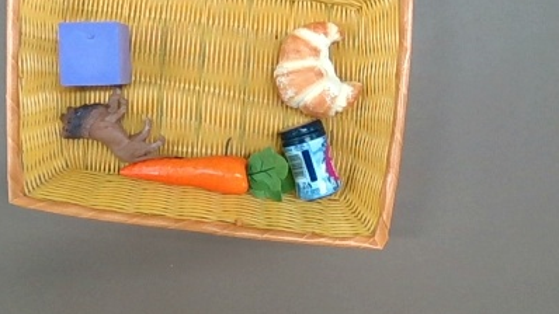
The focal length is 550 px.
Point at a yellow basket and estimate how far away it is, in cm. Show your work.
Location: (18, 67)
Endpoints: (7, 65), (405, 107)
Size in the image = sqrt((405 - 7)^2 + (107 - 65)^2) = 400 px
Real size ≈ 39.7 cm
Distance = focal length * real size / size in the image = 550 * 39.7 / 400 = 54.6 cm
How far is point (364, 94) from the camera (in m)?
0.58
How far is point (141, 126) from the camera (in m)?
0.60
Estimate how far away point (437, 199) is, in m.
0.61
